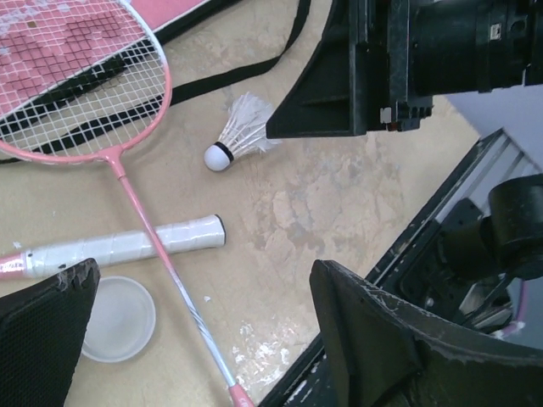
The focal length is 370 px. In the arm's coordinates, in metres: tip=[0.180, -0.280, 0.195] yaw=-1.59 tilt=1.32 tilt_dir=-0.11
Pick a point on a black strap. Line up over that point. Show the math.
Black strap: pixel (198, 88)
Spot straight below the gripper: (154, 330)
Offset right in the picture: about 0.023 m
Offset up in the picture: about 0.259 m
Picture right, in the arm's axes = (cos(yaw), sin(yaw)) = (cos(-1.59), sin(-1.59)) = (-0.019, -1.000)
Picture up, in the arm's axes = (-sin(yaw), cos(yaw)) = (1.000, -0.019)
Move = offset right * picture right + offset up * picture up = 0.023 * (-0.019, -1.000) + 0.259 * (1.000, -0.019) = (0.259, -0.028) m
New position = tip + move = (0.180, -0.280) + (0.259, -0.028) = (0.439, -0.308) m
Distance to move = sqrt(0.259^2 + (-0.028)^2) = 0.261 m
Lined up to begin with (within 0.02 m)? 0.261 >= 0.02, so no
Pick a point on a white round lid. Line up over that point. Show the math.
White round lid: pixel (122, 320)
Spot straight below the gripper: (154, 330)
Offset right in the picture: about -0.025 m
Offset up in the picture: about 0.008 m
Picture right, in the arm's axes = (cos(yaw), sin(yaw)) = (cos(-1.59), sin(-1.59)) = (-0.019, -1.000)
Picture up, in the arm's axes = (-sin(yaw), cos(yaw)) = (1.000, -0.019)
Move = offset right * picture right + offset up * picture up = -0.025 * (-0.019, -1.000) + 0.008 * (1.000, -0.019) = (0.008, 0.025) m
New position = tip + move = (0.180, -0.280) + (0.008, 0.025) = (0.188, -0.255) m
Distance to move = sqrt(0.008^2 + 0.025^2) = 0.026 m
Lined up to begin with (within 0.02 m)? 0.026 >= 0.02, so no
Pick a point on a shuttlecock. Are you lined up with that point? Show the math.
Shuttlecock: pixel (243, 140)
Spot straight below the gripper: (154, 330)
Offset right in the picture: about 0.073 m
Offset up in the picture: about 0.193 m
Picture right, in the arm's axes = (cos(yaw), sin(yaw)) = (cos(-1.59), sin(-1.59)) = (-0.019, -1.000)
Picture up, in the arm's axes = (-sin(yaw), cos(yaw)) = (1.000, -0.019)
Move = offset right * picture right + offset up * picture up = 0.073 * (-0.019, -1.000) + 0.193 * (1.000, -0.019) = (0.192, -0.077) m
New position = tip + move = (0.180, -0.280) + (0.192, -0.077) = (0.372, -0.357) m
Distance to move = sqrt(0.192^2 + (-0.077)^2) = 0.207 m
Lined up (within 0.02 m)? 0.207 >= 0.02, so no
